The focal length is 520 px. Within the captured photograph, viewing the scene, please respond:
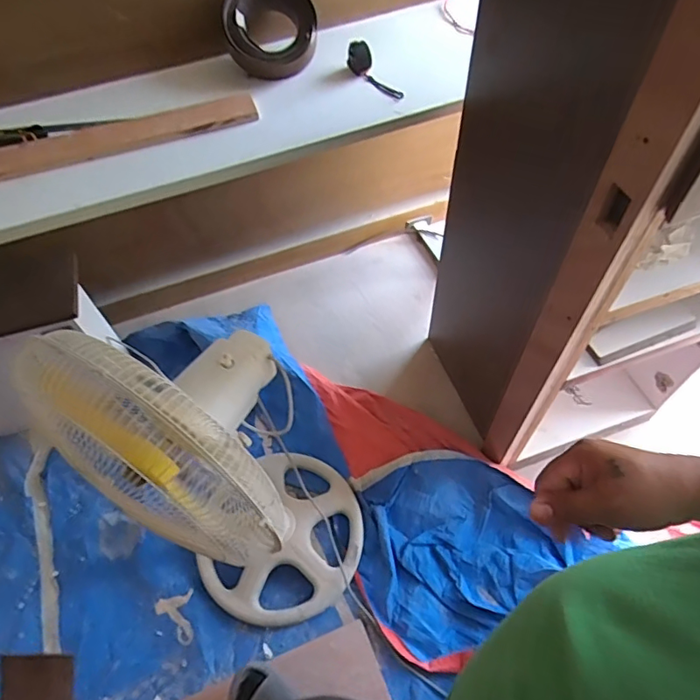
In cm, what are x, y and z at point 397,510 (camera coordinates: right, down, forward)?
(12.2, 41.0, 133.2)

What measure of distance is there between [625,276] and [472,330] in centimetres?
83.0

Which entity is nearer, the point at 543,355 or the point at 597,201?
the point at 597,201

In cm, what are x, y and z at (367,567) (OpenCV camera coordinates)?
(4.4, 53.5, 128.5)

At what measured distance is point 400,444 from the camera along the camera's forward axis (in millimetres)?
1442

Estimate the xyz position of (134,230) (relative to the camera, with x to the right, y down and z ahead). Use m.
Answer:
(-0.633, -0.350, 1.531)

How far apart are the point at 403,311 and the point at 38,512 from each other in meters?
1.219

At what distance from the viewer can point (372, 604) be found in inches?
48.78

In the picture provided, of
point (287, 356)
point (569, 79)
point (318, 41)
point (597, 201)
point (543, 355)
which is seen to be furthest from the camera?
point (287, 356)

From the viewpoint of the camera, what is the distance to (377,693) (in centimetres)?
114.4

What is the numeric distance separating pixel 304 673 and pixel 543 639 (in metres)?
1.036

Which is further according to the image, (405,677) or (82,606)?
(82,606)

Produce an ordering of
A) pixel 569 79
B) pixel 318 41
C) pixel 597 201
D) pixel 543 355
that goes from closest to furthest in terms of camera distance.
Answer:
pixel 597 201 → pixel 569 79 → pixel 543 355 → pixel 318 41

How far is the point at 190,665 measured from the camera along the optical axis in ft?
3.888

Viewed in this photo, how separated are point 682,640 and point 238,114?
1.100 meters

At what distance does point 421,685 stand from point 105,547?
0.843m

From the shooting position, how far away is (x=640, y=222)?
25.84 inches

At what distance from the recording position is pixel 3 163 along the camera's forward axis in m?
0.984

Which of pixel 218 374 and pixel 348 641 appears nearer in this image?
pixel 218 374

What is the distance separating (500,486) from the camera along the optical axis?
50.69 inches

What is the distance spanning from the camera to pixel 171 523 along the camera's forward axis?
717mm

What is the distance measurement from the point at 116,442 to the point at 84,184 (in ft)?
1.914

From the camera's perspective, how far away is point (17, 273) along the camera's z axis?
131.4 centimetres
